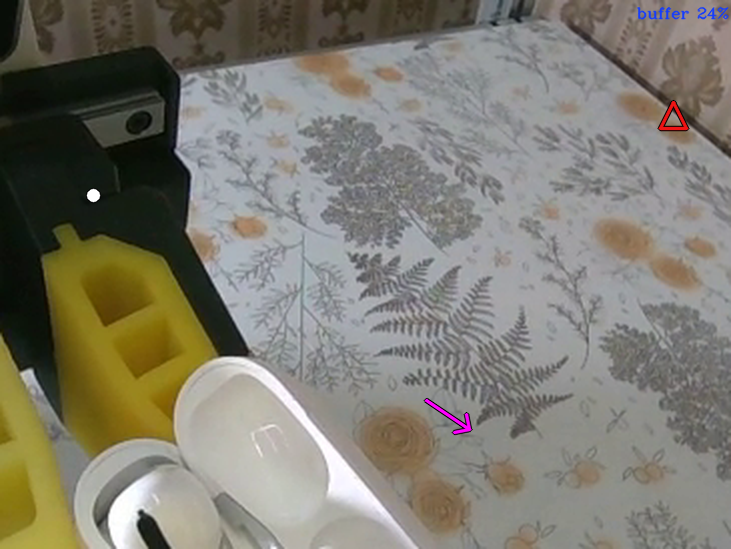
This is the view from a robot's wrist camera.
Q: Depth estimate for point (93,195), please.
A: It's about 5.6 inches away.
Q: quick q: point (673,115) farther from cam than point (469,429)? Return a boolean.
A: true
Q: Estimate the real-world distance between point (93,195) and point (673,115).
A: Around 24.4 inches, point to point.
